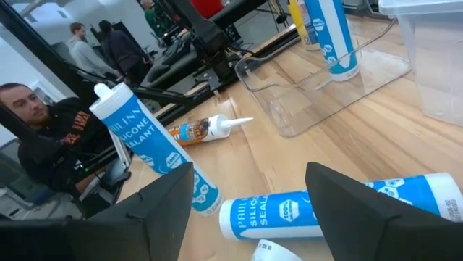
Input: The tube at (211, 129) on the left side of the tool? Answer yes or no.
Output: yes
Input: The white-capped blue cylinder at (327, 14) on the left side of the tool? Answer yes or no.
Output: no
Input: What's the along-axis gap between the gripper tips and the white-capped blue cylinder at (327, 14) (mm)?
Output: Roughly 298 mm ahead of the tips.
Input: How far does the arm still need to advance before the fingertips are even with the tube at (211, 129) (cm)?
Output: Close to 34.9 cm.
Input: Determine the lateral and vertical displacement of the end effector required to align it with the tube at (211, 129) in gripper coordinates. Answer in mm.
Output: The gripper should go 48 mm to the left and 104 mm down.
